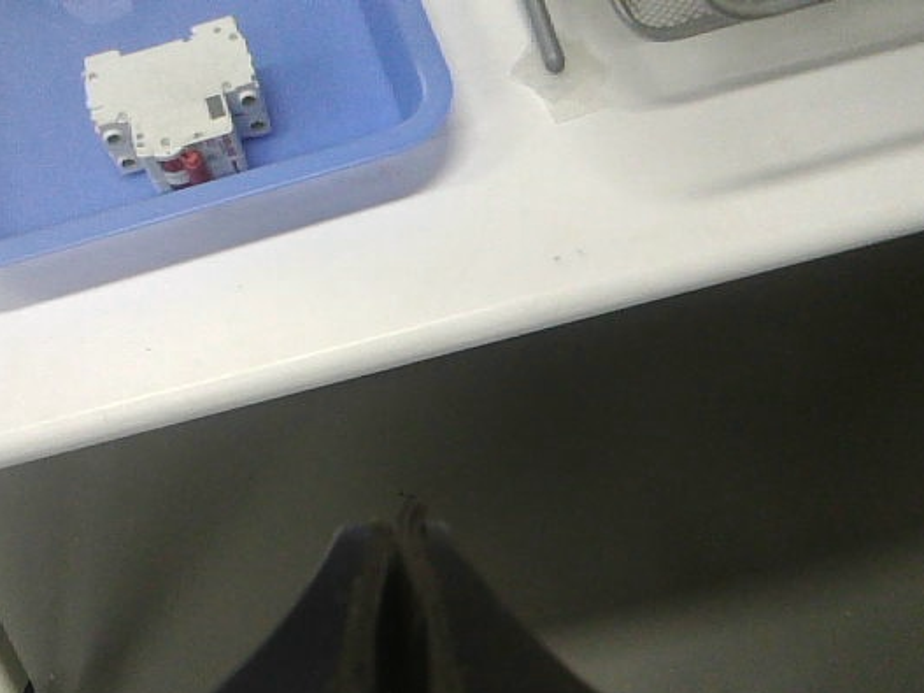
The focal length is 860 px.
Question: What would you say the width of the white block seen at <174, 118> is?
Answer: 0.074 m

